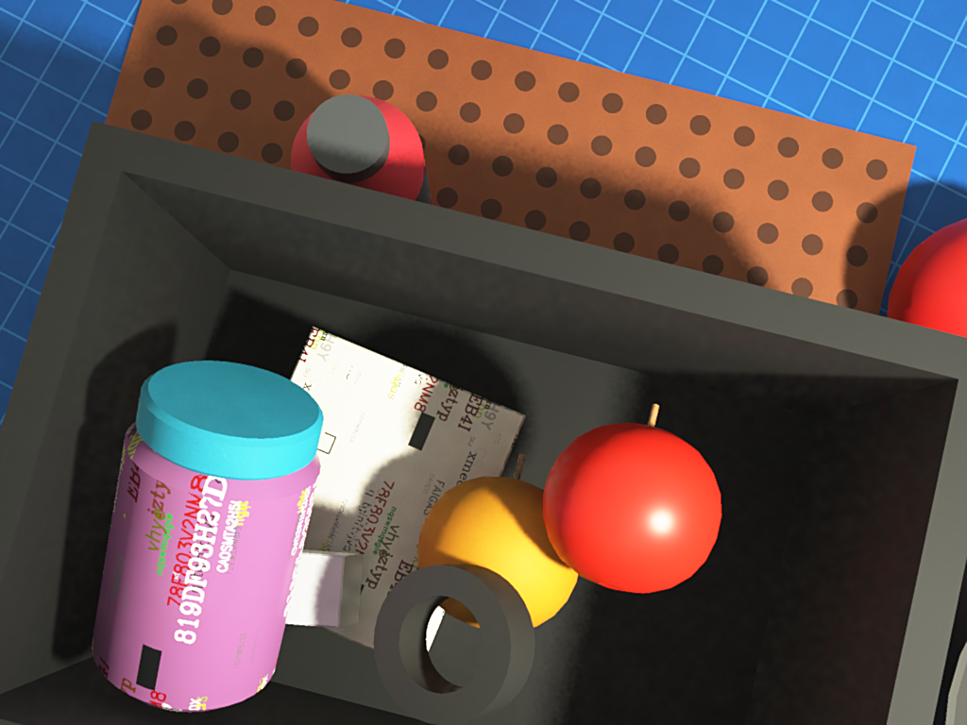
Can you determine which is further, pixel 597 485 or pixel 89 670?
pixel 89 670

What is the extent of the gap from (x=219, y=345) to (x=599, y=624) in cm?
21.1

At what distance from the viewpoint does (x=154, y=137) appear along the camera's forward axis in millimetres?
385

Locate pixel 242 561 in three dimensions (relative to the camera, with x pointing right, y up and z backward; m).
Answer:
(-0.077, -0.064, -0.384)

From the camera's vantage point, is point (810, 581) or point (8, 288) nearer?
point (810, 581)

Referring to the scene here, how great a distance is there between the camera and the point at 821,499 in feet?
1.627

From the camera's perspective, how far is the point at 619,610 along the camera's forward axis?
1.748ft

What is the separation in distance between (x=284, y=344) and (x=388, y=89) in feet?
0.424

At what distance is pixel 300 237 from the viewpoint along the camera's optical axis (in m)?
0.422

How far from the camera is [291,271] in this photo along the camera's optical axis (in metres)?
0.508

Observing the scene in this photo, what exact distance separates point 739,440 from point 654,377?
1.87 inches

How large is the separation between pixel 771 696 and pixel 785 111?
26.5cm

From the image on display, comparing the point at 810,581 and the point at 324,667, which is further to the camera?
the point at 324,667

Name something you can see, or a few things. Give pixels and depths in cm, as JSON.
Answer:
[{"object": "jar", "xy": [206, 534], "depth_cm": 37.6}]

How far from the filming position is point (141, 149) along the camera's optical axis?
1.262 ft

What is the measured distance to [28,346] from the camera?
37.7 centimetres

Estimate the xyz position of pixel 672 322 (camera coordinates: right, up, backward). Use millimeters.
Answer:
(64, 13, -404)

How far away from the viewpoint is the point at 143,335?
0.448 m
